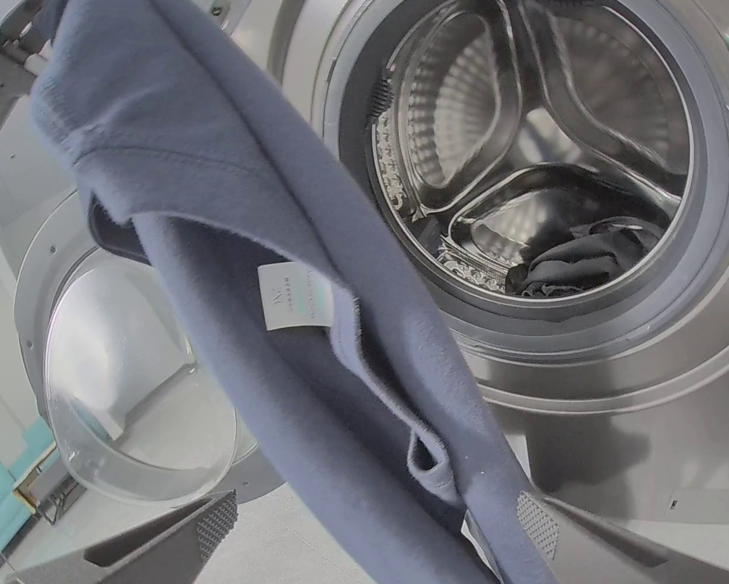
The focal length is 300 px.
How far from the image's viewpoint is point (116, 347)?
11.11 inches

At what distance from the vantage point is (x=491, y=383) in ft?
0.989

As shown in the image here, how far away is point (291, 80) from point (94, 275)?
0.927 ft

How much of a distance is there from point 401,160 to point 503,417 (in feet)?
1.537

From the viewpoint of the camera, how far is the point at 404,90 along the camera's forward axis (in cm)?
47.2

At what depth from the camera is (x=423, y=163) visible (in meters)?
0.551

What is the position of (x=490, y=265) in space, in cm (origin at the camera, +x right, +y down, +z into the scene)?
(24.1, -5.6, 55.8)

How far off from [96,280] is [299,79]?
290mm

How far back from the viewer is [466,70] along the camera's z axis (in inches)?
16.46

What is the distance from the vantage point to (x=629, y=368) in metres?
0.195

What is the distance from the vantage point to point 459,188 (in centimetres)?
52.6

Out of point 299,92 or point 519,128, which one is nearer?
point 299,92

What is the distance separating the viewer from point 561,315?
0.271 meters

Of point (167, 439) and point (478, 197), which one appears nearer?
point (167, 439)

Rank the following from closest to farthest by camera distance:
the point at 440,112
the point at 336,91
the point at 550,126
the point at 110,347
the point at 336,91, the point at 110,347, the point at 550,126, the point at 440,112

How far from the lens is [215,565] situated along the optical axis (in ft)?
1.649

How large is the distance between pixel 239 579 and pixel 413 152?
0.956 meters

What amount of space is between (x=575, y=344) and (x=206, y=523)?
0.904 ft

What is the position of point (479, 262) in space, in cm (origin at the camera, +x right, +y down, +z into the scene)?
(22.0, -6.0, 56.6)

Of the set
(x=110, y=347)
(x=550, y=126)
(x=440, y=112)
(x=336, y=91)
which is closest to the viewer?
(x=336, y=91)

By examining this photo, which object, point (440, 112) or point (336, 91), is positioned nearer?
point (336, 91)

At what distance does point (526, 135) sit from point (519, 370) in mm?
348

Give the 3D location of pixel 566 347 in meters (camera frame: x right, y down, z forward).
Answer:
(0.174, 0.042, 0.226)
